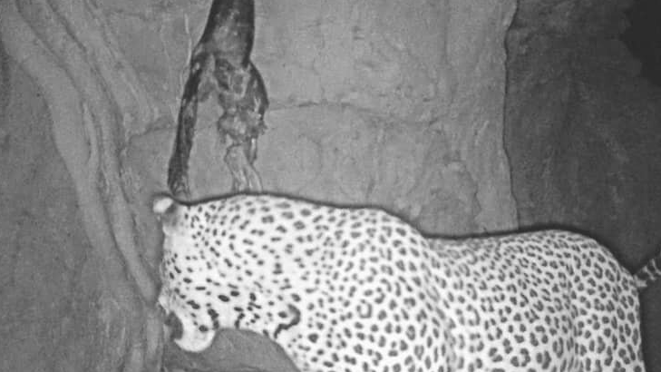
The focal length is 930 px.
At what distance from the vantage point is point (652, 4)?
4.50 metres

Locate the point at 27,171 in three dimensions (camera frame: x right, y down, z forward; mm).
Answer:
(-961, -47, 2964)

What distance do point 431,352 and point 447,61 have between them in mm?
1303

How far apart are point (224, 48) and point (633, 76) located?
3.00 metres

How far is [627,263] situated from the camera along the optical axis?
4.99 m

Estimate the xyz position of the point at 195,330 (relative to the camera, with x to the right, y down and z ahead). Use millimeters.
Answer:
(-335, 359, 2299)

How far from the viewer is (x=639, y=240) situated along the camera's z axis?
16.9 feet

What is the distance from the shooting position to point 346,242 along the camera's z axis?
7.28 feet

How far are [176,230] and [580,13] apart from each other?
316 cm

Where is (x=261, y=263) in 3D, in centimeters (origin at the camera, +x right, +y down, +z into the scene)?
(-16, 19, 222)

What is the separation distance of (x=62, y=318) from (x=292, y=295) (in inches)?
42.9

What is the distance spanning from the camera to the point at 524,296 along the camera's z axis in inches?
95.2

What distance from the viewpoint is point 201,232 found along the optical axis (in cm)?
227

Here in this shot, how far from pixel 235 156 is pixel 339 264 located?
86 cm

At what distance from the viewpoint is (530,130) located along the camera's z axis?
5174 mm

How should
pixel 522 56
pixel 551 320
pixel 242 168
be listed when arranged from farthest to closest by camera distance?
1. pixel 522 56
2. pixel 242 168
3. pixel 551 320

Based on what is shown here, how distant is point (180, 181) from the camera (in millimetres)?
2973

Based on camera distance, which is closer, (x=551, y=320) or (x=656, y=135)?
(x=551, y=320)

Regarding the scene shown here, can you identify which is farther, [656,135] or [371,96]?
[656,135]

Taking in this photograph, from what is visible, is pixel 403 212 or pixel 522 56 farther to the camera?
pixel 522 56

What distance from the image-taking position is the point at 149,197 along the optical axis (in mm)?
3065

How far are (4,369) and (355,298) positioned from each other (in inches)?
52.2

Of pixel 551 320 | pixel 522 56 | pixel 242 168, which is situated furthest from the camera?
pixel 522 56
